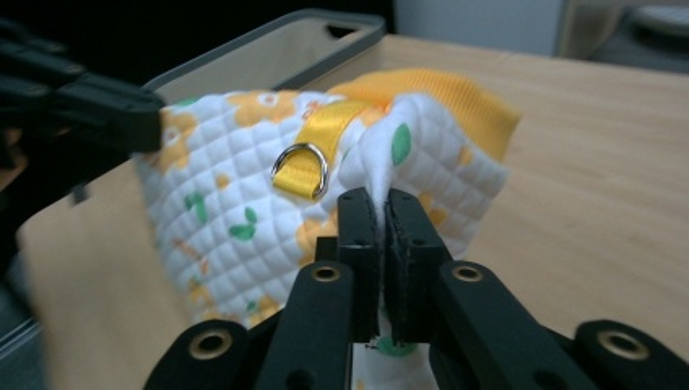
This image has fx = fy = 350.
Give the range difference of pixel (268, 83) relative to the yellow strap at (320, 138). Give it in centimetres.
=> 42.6 cm
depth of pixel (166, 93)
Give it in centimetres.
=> 44.5 cm
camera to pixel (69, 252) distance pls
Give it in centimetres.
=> 36.9 cm
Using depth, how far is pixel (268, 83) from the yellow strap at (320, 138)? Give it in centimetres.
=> 46.5 cm
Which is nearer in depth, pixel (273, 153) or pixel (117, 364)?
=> pixel (273, 153)
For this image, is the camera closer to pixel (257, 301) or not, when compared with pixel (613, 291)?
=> yep
